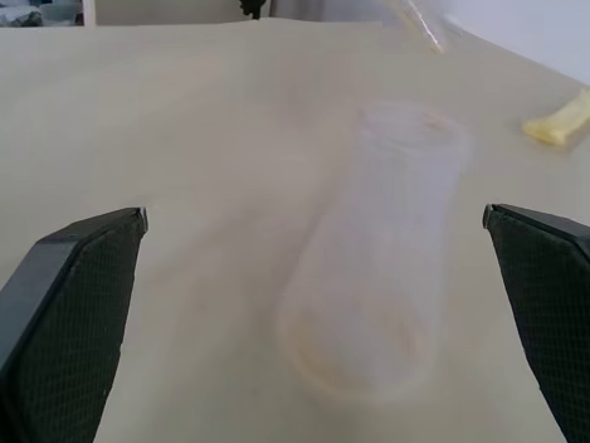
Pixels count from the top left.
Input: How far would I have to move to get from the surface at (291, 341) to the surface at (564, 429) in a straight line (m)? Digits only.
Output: 0.21
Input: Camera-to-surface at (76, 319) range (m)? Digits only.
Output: 0.07
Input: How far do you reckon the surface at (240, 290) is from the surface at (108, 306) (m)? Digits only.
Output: 0.22
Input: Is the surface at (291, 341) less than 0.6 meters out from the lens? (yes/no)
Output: yes
